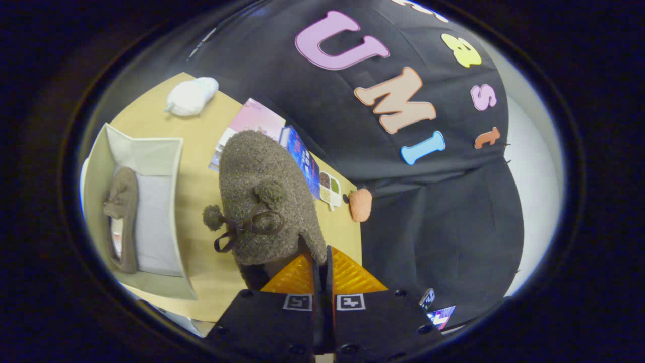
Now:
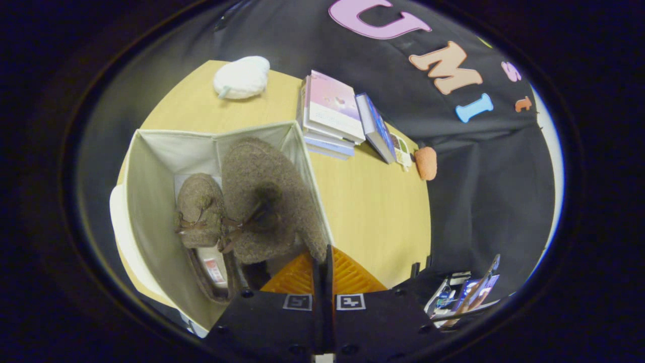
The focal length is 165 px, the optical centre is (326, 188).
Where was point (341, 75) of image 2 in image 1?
[287, 108]
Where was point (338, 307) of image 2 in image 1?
on the gripper
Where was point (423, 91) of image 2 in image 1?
[367, 129]
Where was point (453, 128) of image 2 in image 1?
[397, 170]
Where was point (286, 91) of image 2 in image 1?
[224, 114]
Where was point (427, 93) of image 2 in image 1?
[372, 131]
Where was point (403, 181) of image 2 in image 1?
[329, 220]
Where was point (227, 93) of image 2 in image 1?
[172, 108]
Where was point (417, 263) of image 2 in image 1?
hidden
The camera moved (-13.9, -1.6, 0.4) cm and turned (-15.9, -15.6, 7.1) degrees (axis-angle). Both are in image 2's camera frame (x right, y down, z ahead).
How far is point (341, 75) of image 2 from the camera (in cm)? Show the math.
In image 1: (287, 108)
Lens distortion: too large to triangulate
Estimated depth ≈ 56.6 cm
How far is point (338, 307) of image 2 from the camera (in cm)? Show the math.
In image 1: it moves with the camera, so can't triangulate
Estimated depth ≈ 5.7 cm
